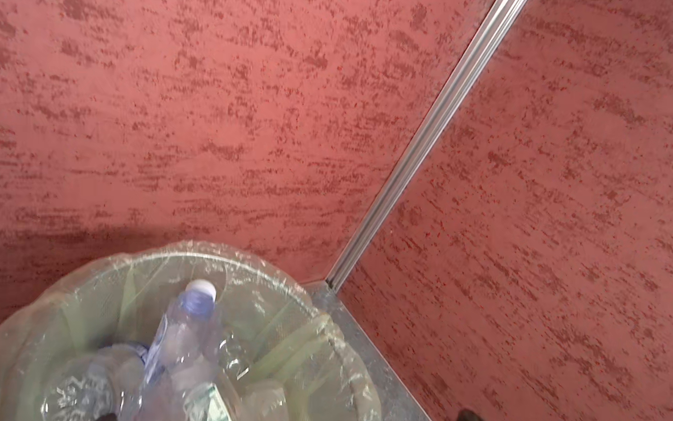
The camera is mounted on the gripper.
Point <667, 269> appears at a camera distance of 0.55 metres.
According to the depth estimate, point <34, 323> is 0.19 metres from the camera.
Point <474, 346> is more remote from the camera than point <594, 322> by 0.12 metres.
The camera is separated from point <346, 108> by 0.57 metres.
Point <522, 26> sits 0.67 metres from the camera.
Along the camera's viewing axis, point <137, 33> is 0.31 metres out.
